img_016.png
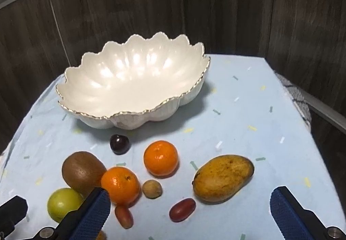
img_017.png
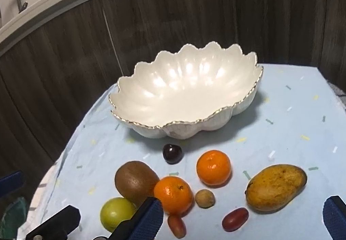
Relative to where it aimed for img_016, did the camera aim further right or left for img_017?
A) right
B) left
B

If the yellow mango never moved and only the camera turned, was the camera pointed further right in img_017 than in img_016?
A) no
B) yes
A

